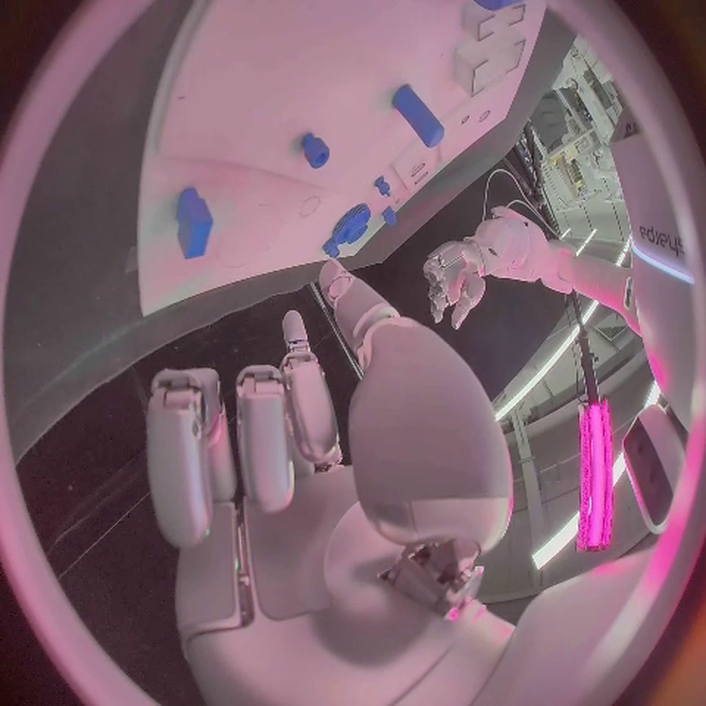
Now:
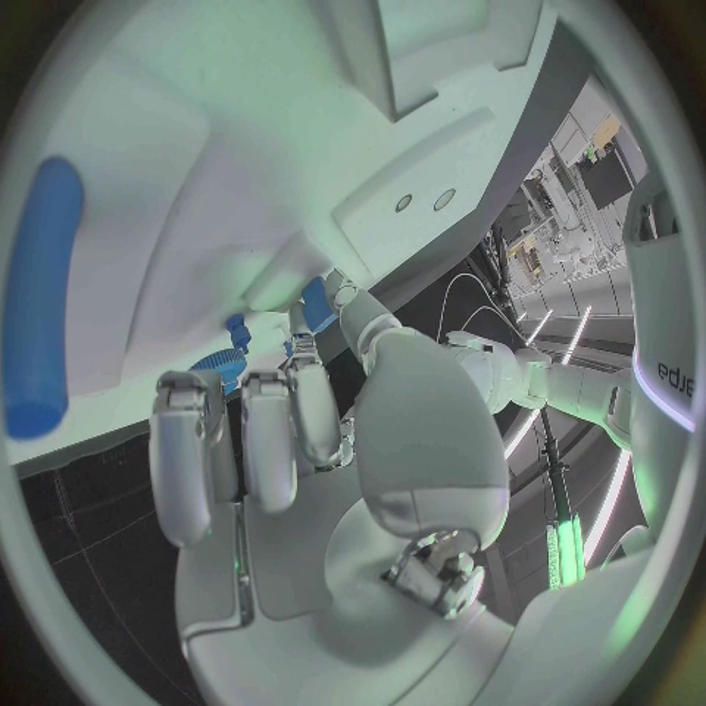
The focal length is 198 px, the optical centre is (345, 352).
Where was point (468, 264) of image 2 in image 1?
[504, 163]
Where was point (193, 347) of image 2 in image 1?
[357, 192]
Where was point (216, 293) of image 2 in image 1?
[386, 156]
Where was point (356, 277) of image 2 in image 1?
[433, 162]
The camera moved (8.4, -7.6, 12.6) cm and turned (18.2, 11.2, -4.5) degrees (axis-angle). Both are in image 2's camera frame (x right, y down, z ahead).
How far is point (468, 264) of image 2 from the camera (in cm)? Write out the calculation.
In image 1: (504, 163)
Lens distortion: too large to triangulate
Depth ~ 59.2 cm
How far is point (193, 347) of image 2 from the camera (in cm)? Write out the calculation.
In image 1: (357, 192)
Lens distortion: too large to triangulate
Depth ~ 11.3 cm
